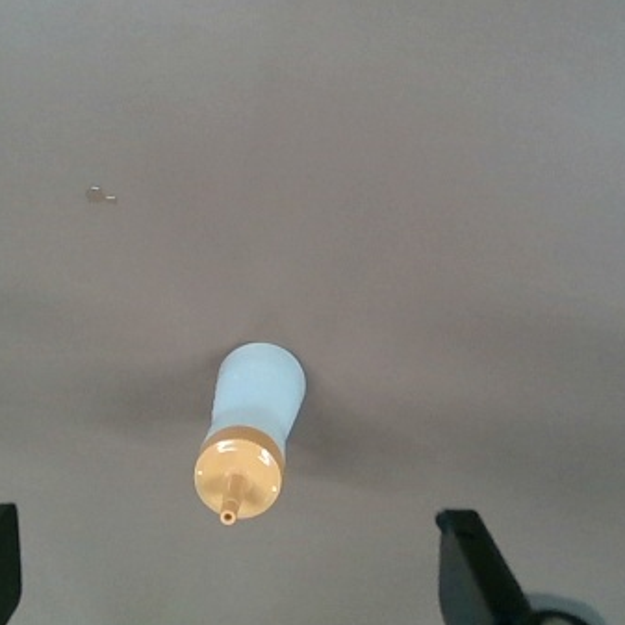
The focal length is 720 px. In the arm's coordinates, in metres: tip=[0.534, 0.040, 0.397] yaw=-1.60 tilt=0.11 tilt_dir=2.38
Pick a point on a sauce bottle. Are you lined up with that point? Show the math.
Sauce bottle: at (247, 436)
Where the gripper would land: (300, 239)
Gap right in the image ≈ -0.027 m
Gap up in the image ≈ -0.096 m
Image right, in the arm's axes = (cos(yaw), sin(yaw)) = (cos(-1.60), sin(-1.60)) = (-0.029, -1.000)
Image up, in the arm's axes = (-sin(yaw), cos(yaw)) = (1.000, -0.029)
Move = gap right * image right + gap up * image up = -0.027 * (-0.029, -1.000) + (-0.096) * (1.000, -0.029) = (-0.095, 0.030) m
New position = tip + move = (0.534, 0.040) + (-0.095, 0.030) = (0.439, 0.070) m
Length of the move = sqrt((-0.095)^2 + 0.030^2) = 0.100 m
Lined up (within 0.02 m)? 0.100 >= 0.02, so no
